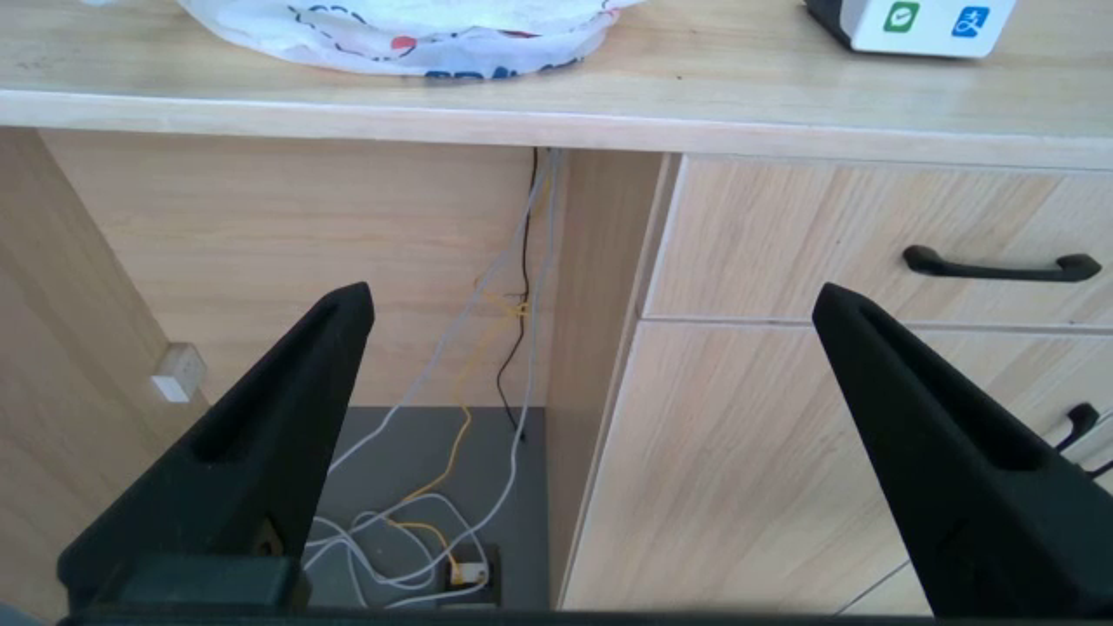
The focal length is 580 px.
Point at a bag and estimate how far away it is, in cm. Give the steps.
Location: (419, 37)
Opposite edges: (225, 39), (602, 39)
Size in pixels = 602 − 225 = 377 px
Actual size ≈ 20.5 cm
Distance from the camera = focal length × actual size ÷ size in pixels = 580 × 20.5 ÷ 377 = 31.5 cm
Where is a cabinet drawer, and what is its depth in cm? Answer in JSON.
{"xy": [783, 226], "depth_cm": 34.5}
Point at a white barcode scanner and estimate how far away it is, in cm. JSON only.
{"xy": [898, 26], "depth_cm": 34.0}
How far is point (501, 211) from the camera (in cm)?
87.7
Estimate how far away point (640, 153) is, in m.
0.367
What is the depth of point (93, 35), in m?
0.316
